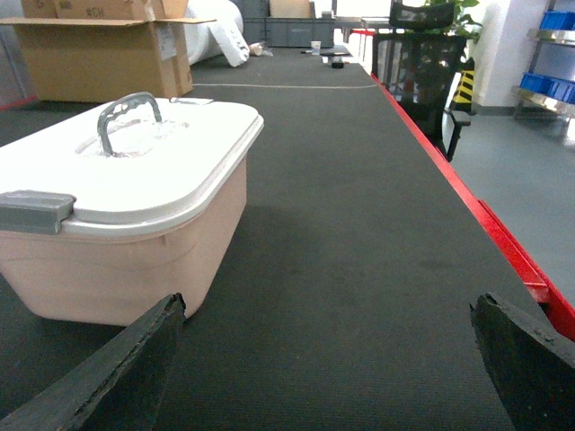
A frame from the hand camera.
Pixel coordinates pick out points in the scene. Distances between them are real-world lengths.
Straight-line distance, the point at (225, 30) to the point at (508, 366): 2.078 meters.
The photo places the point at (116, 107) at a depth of 0.371 meters.
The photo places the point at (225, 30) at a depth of 1.842 meters.
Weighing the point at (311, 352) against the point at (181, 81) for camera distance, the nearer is the point at (311, 352).
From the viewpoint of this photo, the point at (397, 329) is 0.381 meters away.
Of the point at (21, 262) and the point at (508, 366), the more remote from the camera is the point at (21, 262).
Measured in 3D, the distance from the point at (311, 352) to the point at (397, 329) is 0.097 meters.
